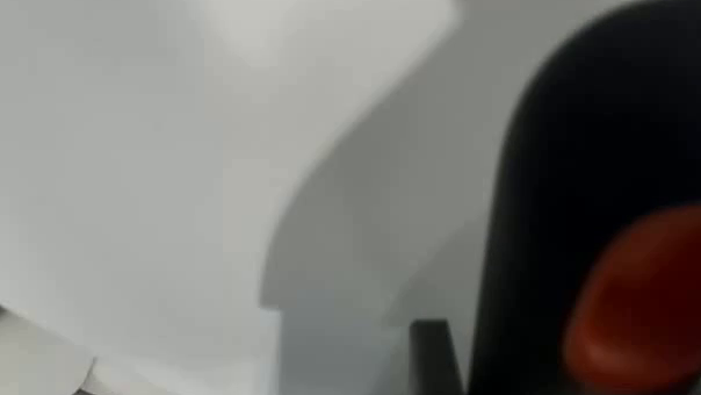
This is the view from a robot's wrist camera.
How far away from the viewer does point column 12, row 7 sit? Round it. 20 cm
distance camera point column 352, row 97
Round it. 22 cm
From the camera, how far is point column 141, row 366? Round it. 32 cm
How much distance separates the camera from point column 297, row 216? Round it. 25 cm
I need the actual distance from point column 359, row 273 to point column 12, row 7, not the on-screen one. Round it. 12 cm
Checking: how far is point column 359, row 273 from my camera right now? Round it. 27 cm
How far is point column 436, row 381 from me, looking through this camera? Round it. 14 cm
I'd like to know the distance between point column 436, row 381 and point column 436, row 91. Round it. 9 cm
